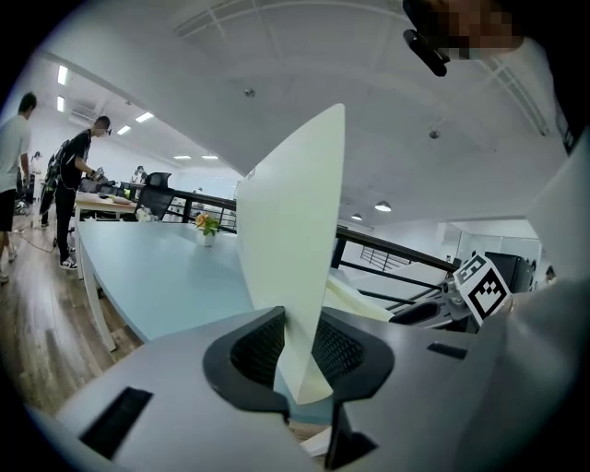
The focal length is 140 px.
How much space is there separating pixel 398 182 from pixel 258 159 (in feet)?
13.348

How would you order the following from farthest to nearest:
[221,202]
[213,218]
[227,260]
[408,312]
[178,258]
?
[221,202]
[213,218]
[227,260]
[178,258]
[408,312]

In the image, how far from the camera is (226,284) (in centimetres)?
32.8

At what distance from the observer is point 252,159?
363.5cm

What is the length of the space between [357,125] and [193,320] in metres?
3.325

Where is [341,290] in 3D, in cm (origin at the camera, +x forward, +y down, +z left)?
(39.5, 16.3, -14.3)

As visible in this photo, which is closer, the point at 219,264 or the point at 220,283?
the point at 220,283

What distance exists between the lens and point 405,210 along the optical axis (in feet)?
12.691

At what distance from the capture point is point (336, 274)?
0.737 m

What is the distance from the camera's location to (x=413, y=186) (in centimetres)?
286.5

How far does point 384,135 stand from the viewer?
2036mm

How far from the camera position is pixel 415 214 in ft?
11.912

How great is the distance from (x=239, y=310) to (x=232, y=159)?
3831 millimetres

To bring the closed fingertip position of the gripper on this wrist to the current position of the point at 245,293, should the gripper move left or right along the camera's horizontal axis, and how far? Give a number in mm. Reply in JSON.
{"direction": "left", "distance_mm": 126}

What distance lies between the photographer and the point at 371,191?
407.7 cm

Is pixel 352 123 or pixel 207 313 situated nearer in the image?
pixel 207 313

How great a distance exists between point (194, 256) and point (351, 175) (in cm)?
447.8

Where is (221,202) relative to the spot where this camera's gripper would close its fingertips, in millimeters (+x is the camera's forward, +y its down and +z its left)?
(914, -336, 592)

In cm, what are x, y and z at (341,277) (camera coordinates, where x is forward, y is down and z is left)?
(68.9, 21.2, -24.6)

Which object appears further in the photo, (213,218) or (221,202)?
(221,202)

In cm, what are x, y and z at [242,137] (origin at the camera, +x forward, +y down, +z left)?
(288.7, -247.2, 127.4)

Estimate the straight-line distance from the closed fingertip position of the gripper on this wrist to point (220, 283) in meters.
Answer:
0.299

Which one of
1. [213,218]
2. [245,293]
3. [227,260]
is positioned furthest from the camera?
[213,218]

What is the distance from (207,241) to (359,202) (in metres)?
5.390

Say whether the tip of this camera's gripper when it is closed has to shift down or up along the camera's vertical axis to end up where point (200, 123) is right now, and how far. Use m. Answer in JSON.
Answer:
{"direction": "up", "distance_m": 2.178}

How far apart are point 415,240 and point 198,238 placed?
16.979 feet

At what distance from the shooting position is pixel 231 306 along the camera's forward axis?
0.250m
